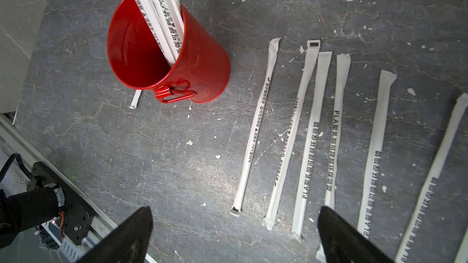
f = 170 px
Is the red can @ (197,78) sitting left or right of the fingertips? left
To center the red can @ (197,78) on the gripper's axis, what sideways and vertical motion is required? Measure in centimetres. 4.4 left / 3.9 up
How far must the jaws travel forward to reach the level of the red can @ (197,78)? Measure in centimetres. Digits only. 12.1
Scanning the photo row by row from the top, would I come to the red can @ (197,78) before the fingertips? yes
